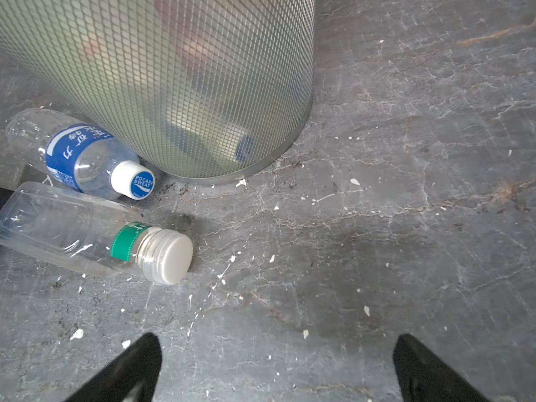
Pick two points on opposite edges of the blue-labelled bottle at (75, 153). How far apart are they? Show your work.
Real size ~ 16.5 cm
Edges: (6, 127), (154, 184)
Size in pixels = sqrt((154 - 6)**2 + (184 - 127)**2) = 159 px
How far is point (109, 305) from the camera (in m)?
0.22
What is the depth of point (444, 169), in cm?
21.5
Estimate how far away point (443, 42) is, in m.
0.27
